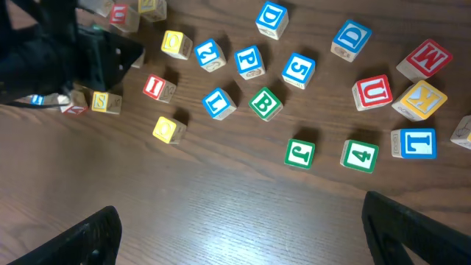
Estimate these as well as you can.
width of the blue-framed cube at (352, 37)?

That'd be about 3.2cm.

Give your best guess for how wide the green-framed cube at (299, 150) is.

Best guess: 3.0cm.

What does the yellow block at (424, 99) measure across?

Something like 3.1cm.

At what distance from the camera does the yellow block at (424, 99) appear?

It's 24.0cm away.

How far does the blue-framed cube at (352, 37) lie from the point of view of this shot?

That's 26.4cm.

